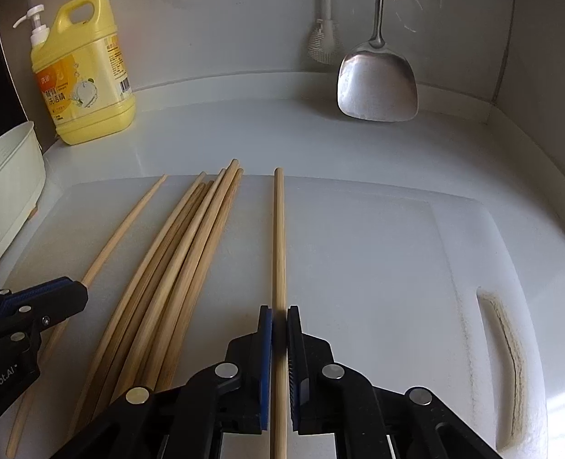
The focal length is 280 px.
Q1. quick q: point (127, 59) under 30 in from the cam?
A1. Yes

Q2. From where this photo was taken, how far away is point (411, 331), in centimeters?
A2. About 12.3 cm

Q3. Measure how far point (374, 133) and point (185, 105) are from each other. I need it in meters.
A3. About 0.269 m

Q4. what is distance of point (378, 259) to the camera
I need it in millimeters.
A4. About 154 mm

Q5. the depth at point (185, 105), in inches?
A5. About 14.5 in

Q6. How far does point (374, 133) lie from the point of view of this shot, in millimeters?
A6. About 281 mm

